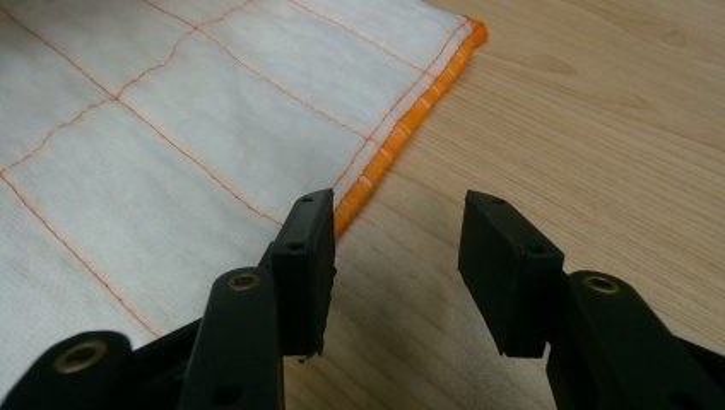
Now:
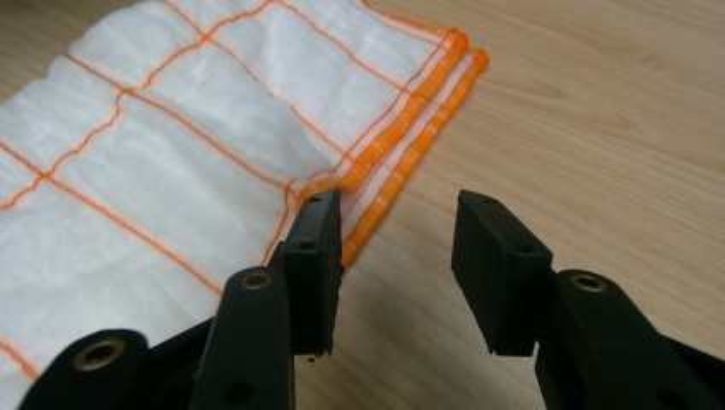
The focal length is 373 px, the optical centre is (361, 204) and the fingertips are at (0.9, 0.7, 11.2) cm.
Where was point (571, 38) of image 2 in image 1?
[585, 10]
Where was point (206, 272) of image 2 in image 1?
[184, 267]
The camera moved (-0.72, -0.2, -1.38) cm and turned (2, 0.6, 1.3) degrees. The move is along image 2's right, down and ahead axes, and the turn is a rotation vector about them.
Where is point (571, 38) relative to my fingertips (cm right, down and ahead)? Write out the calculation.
In image 1: (585, 10)
Lens distortion: small
Corrected for the turn = (585, 10) rotated by (-2, -0.6, -1.3) degrees = (572, 23)
Parallax in y = 23 - 38 = -15 px
Pixels from centre = 23 - 204 = -181 px
Depth = (focal length * move down - pixels from centre * move ahead) / parallax = (373 * (-0.2) - (-181) * (-1.38)) / (-15) = (-74.6 - 249.78) / (-15) = -324.38 / (-15) = 21.6 cm
Right of the camera ~ 12.3 cm
Down from the camera ~ -9.8 cm
Offset = (right, down, depth) - fingertips = (12.3, -9.8, 21.6) - (0.9, 0.7, 11.2) = (11.4, -10.5, 10.4) cm
Would the fingertips close on that exact spot? no
